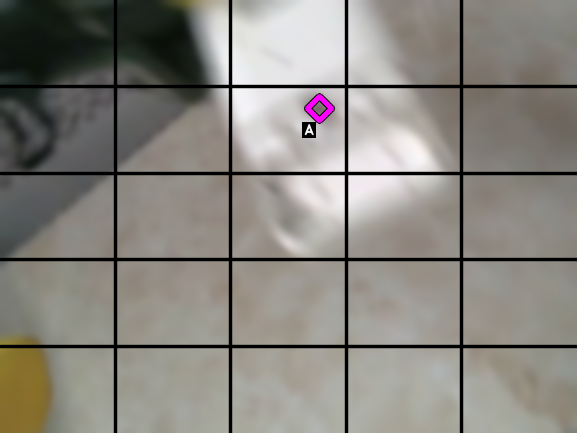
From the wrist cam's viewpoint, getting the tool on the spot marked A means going up.
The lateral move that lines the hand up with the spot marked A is 0.2 centimetres left.
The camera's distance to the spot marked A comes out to 15.9 centimetres.
